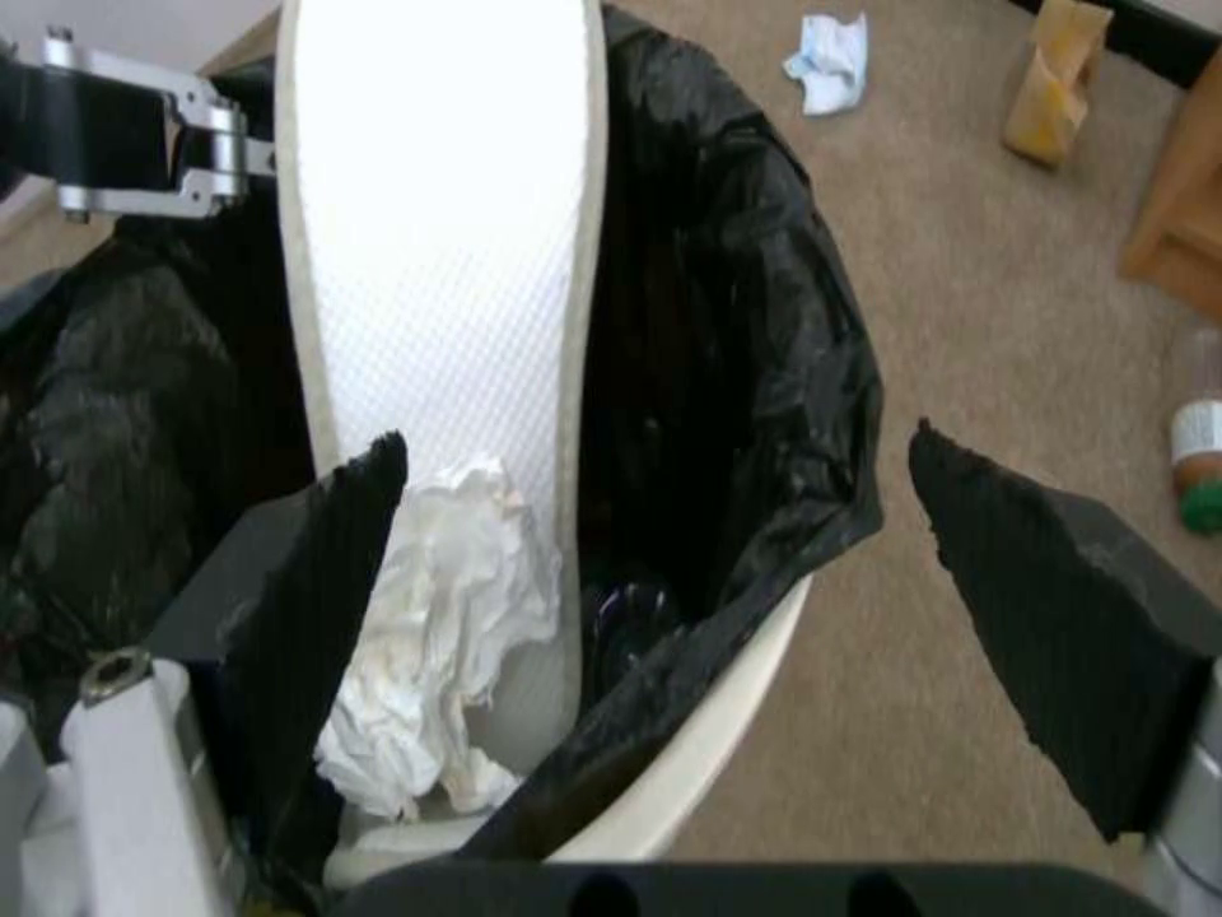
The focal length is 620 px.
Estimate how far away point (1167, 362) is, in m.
0.657
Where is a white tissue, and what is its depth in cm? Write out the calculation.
Pixel: (829, 61)
Edges: (784, 66), (866, 63)
Span in pixels = sqrt((866 - 784)**2 + (66 - 63)**2) = 82 px
Actual span ~ 10.4 cm
Depth = focal length * actual span / span in pixels = 620 * 10.4 / 82 = 78.6 cm
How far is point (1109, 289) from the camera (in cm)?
69.8
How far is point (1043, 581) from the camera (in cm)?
8.9
